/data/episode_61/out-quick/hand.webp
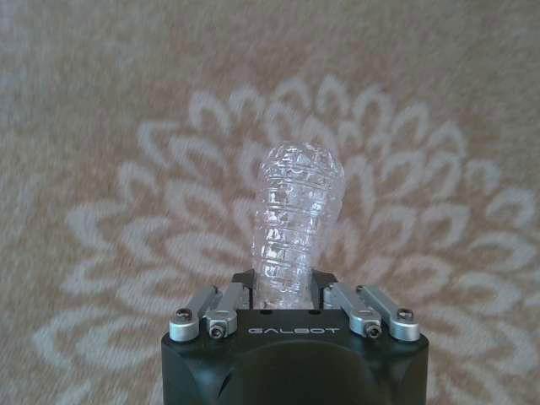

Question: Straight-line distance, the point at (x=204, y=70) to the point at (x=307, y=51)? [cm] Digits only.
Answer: 11.3

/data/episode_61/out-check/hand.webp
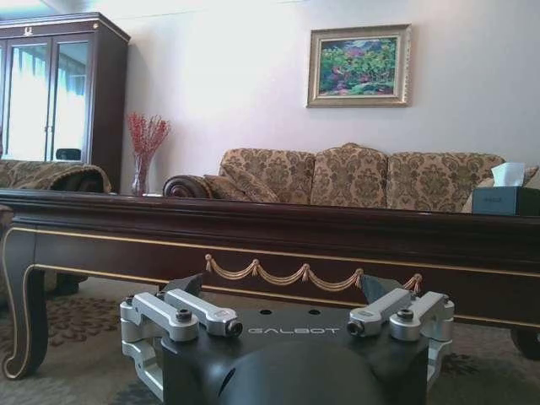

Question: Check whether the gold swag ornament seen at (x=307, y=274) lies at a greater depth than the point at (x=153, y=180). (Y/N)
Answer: N.

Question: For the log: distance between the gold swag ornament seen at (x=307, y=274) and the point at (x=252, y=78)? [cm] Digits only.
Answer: 251.5

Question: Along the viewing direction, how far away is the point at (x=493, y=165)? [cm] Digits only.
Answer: 207.9

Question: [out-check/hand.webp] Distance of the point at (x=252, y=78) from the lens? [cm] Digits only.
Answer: 284.8

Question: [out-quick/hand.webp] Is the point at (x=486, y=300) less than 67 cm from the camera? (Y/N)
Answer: Y.

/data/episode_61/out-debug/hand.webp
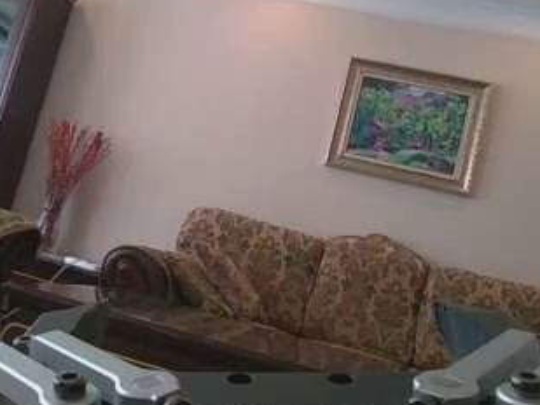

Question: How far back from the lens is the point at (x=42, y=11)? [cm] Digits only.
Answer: 380.4

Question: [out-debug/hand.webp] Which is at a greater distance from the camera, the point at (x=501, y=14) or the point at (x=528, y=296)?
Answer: point at (x=501, y=14)

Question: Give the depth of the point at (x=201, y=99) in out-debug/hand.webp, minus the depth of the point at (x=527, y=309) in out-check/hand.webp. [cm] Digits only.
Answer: 335.4

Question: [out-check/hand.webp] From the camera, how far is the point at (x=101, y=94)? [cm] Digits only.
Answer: 283.9

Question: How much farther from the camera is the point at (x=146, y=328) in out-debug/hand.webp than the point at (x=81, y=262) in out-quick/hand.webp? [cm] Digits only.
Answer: 141.6

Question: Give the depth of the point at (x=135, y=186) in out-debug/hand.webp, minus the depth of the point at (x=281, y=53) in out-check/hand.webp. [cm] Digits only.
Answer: 111.2

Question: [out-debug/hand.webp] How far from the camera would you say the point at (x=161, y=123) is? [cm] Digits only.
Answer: 394.1

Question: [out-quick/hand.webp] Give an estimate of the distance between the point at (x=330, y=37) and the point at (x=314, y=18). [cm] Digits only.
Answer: 3.2

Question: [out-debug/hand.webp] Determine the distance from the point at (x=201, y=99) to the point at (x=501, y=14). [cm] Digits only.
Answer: 173.6

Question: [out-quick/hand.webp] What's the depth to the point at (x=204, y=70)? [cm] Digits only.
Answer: 34.2

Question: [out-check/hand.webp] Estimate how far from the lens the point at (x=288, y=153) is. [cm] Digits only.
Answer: 249.5

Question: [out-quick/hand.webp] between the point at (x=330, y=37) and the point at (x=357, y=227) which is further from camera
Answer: point at (x=330, y=37)

